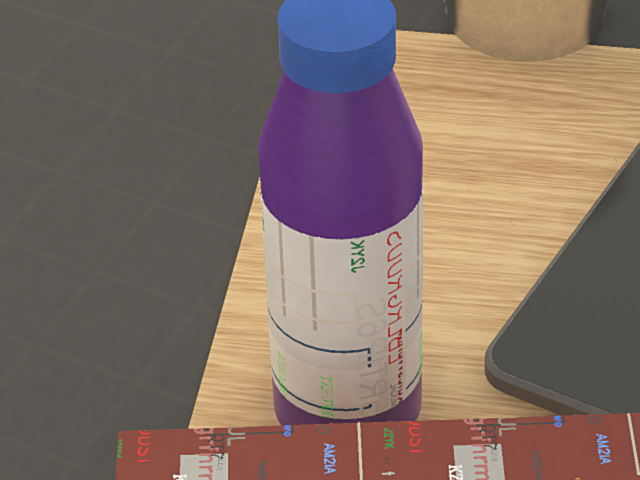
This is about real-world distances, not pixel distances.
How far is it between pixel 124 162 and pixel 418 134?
0.588 ft

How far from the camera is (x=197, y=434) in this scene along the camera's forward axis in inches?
23.64

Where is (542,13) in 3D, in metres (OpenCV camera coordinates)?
(0.075, -0.077, 0.771)

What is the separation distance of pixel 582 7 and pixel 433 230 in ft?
0.348

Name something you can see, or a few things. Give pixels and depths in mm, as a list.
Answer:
- bottle (342, 220): 594 mm

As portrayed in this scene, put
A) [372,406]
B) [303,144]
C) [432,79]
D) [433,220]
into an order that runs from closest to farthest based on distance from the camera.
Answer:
[303,144] → [372,406] → [433,220] → [432,79]

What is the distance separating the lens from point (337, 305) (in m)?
0.614

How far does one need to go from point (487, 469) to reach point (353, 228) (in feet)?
0.235

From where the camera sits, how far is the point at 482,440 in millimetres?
596

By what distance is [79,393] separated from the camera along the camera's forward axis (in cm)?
67.7

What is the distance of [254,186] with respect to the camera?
29.35 inches

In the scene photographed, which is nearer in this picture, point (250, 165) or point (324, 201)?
point (324, 201)

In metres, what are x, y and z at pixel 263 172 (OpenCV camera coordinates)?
(-0.015, -0.018, 0.601)

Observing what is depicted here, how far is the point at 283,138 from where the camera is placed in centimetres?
59.0

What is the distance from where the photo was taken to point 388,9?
57.8 centimetres

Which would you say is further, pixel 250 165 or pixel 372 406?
pixel 250 165

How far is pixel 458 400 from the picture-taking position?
2.195ft
